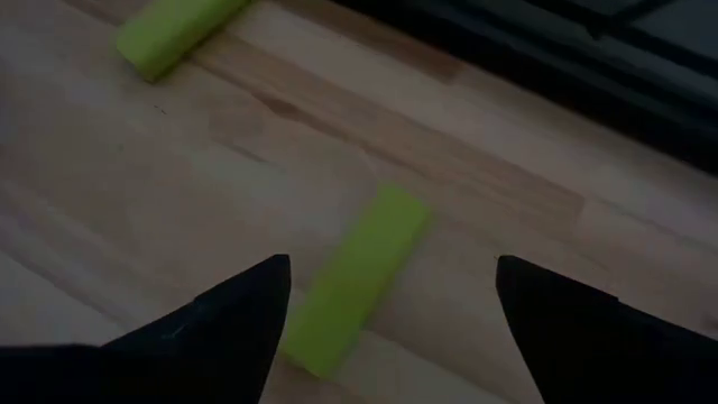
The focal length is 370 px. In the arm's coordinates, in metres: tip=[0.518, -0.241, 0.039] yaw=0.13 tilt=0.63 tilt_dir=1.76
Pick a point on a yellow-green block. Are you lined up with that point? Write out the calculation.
Yellow-green block: pixel (358, 278)
Where the gripper would land, going straight down: (394, 274)
Error right in the picture ≈ -0.013 m
Error up in the picture ≈ -0.002 m
Picture right, in the arm's axes = (cos(yaw), sin(yaw)) = (cos(0.13), sin(0.13)) = (0.992, 0.130)
Picture up, in the arm's axes = (-sin(yaw), cos(yaw)) = (-0.130, 0.992)
Move = error right × picture right + error up × picture up = -0.013 × (0.992, 0.130) + (-0.002) × (-0.130, 0.992) = (-0.013, -0.004) m
New position = tip + move = (0.518, -0.241) + (-0.013, -0.004) = (0.505, -0.245) m
Length of the move = √((-0.013)² + (-0.004)²) = 0.014 m
Lined up (within 0.02 m)? 0.014 < 0.02, so yes
